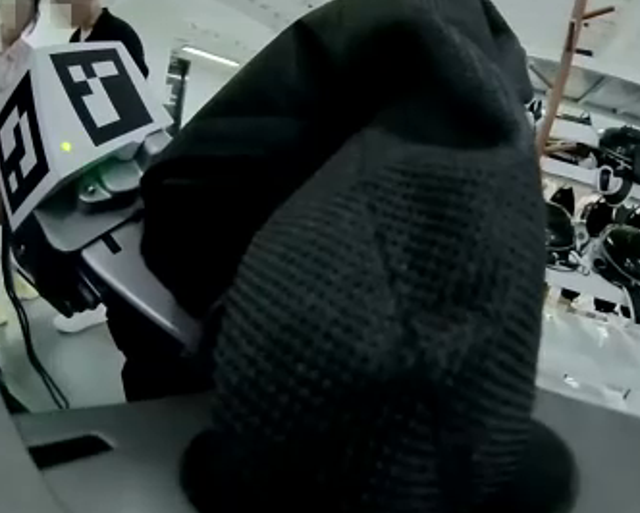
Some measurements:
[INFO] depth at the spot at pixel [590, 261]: 98.7 centimeters
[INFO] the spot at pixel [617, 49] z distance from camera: 139.3 centimeters
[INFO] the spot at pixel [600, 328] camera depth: 124.0 centimeters
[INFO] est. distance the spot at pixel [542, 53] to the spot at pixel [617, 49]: 231.9 centimeters
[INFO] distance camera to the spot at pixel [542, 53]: 73.1 centimeters
